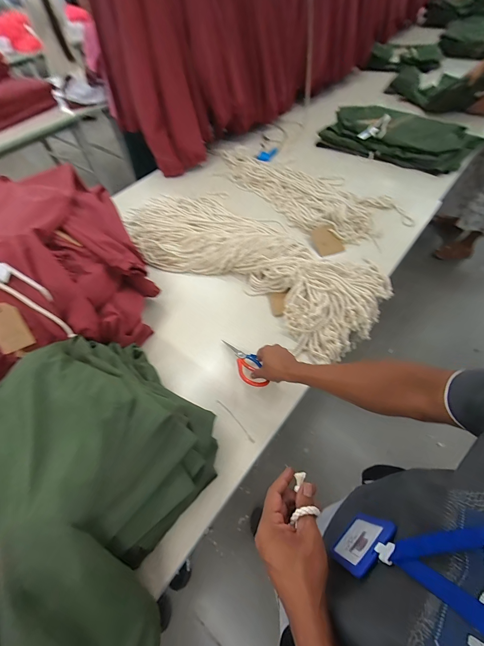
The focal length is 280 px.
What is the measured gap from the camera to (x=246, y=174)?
1.26 metres

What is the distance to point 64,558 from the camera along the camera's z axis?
398 millimetres

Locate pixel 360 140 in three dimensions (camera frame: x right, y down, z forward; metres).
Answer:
(0.552, -0.848, 1.314)

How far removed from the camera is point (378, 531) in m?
0.33

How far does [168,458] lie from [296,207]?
951mm

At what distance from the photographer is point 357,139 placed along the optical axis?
1.32 meters

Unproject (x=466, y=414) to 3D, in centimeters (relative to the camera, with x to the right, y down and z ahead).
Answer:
(25.3, 10.3, 31.9)

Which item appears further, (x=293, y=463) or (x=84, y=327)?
(x=293, y=463)

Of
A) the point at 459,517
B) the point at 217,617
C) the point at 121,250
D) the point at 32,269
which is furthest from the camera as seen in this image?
the point at 217,617

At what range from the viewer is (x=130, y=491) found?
45.3cm

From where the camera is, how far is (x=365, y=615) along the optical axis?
0.24 m

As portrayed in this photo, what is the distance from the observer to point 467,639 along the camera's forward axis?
16.6 cm

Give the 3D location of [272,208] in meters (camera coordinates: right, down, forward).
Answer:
(0.121, -0.454, 1.125)

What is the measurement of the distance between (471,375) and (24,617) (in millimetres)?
641

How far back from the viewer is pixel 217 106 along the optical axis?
1.23 m

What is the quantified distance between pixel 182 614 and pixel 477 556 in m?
1.31

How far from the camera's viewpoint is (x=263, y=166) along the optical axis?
1.26 meters

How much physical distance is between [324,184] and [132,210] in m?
0.81

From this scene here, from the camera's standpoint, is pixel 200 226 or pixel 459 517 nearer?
pixel 459 517

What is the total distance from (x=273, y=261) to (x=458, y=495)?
0.71 meters

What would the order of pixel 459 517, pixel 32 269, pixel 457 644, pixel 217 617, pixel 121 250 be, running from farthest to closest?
1. pixel 217 617
2. pixel 121 250
3. pixel 32 269
4. pixel 459 517
5. pixel 457 644

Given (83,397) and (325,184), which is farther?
(325,184)

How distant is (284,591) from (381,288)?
760mm
